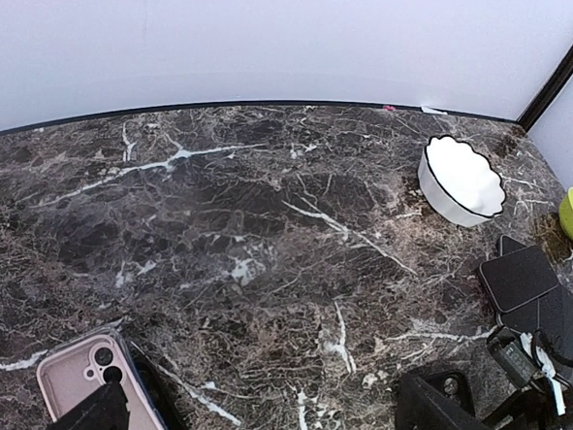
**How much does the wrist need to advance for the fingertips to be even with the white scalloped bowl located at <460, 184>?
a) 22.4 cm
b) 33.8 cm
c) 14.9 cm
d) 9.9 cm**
b

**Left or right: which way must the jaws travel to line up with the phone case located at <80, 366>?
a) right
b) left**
b

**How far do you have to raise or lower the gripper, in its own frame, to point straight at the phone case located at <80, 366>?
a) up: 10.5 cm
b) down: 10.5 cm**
b

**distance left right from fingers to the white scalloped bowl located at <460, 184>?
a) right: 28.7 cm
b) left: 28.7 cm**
a

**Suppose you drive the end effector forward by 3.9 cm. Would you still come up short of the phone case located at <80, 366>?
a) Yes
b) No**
a

